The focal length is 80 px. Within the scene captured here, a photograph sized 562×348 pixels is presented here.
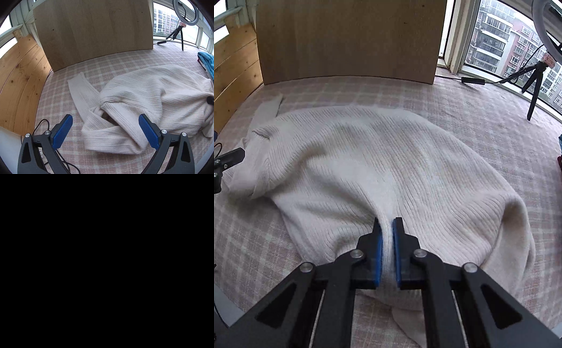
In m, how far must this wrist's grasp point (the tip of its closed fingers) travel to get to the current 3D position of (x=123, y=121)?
0.035

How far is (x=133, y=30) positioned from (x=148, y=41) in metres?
0.100

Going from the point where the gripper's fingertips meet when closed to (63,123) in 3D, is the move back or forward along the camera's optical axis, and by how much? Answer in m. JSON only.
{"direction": "back", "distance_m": 0.048}

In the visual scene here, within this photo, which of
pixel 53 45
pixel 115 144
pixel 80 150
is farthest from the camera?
pixel 53 45

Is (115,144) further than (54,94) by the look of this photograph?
No

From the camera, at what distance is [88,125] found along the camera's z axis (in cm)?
14.6

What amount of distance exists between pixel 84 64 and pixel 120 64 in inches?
5.80

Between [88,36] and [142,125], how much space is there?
358 mm

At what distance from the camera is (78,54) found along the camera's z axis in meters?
0.331

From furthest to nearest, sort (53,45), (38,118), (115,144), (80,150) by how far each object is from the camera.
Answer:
(53,45), (38,118), (80,150), (115,144)

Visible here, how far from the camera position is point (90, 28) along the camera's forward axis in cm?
26.4

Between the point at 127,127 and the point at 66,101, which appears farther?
the point at 66,101

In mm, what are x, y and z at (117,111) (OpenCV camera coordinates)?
(21, 35, 143)

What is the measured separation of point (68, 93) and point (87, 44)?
0.733 ft

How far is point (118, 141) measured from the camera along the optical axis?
4.79 inches

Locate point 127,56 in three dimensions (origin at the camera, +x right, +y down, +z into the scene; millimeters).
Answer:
(88, -143, 310)

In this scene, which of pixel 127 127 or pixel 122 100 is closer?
pixel 127 127

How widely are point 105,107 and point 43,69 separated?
0.395 m

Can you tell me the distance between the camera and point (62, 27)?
233mm

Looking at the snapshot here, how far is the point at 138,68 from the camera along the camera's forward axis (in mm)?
256

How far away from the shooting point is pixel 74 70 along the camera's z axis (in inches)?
12.32

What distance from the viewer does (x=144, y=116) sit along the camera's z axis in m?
0.095

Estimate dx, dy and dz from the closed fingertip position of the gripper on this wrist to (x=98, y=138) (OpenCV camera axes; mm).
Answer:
(-12, 45, -7)

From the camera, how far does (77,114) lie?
200mm

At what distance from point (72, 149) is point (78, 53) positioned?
35.9cm

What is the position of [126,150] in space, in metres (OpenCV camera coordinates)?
(0.037, 0.105, 0.115)

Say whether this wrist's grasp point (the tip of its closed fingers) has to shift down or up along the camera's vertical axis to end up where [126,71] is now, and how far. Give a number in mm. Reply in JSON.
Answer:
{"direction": "up", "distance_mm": 101}
